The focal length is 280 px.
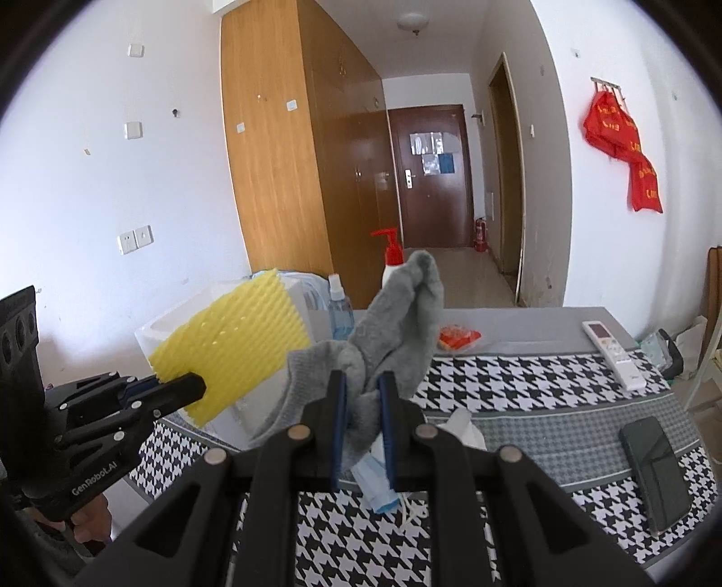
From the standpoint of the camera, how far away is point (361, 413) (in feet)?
0.37

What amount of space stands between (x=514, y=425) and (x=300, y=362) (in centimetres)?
27.9

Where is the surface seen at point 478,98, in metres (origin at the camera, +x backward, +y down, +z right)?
(-2.392, -2.511, 1.406)

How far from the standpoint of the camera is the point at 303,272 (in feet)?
5.28

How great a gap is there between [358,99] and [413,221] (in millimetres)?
2015

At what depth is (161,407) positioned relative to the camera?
0.389 ft

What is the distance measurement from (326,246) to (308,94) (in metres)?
0.88

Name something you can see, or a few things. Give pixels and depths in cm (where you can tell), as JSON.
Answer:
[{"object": "box", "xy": [155, 332], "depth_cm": 25.9}, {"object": "dark phone", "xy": [654, 470]}, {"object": "white remote", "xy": [613, 352]}, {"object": "red packet", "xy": [458, 337], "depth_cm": 41.7}, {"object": "grey sock", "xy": [392, 325], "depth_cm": 13.0}, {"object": "blue spray bottle", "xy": [339, 311], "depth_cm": 46.1}]

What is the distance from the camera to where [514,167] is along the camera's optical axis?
2084 millimetres

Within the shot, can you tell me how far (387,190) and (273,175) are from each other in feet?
6.21

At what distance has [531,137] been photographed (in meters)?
1.25

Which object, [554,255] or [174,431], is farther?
[554,255]

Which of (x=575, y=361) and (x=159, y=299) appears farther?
(x=159, y=299)

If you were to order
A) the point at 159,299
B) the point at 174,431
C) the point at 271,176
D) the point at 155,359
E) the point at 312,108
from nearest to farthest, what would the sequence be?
the point at 155,359 < the point at 174,431 < the point at 159,299 < the point at 312,108 < the point at 271,176

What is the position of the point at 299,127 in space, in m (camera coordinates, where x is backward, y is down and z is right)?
(-1.214, -0.954, -0.329)

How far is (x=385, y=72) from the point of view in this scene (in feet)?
8.54

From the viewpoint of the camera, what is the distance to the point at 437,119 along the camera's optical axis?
2.95 meters

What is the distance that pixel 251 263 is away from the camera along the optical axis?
1684 millimetres
